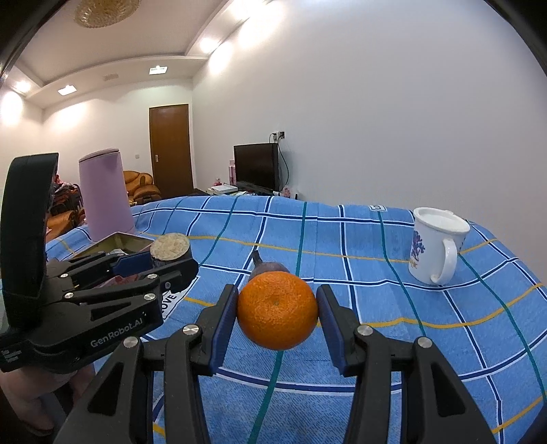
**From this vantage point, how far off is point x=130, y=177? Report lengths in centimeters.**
Maybe 308.8 cm.

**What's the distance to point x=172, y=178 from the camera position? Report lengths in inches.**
Point x=172, y=178 sits about 157.9 in away.

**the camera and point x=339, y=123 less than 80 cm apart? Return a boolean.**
false

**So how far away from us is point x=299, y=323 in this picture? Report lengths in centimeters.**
I'd say 10.0 cm.

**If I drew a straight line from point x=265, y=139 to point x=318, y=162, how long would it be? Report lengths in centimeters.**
Roughly 75.1 cm.

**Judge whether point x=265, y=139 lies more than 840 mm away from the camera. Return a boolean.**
true

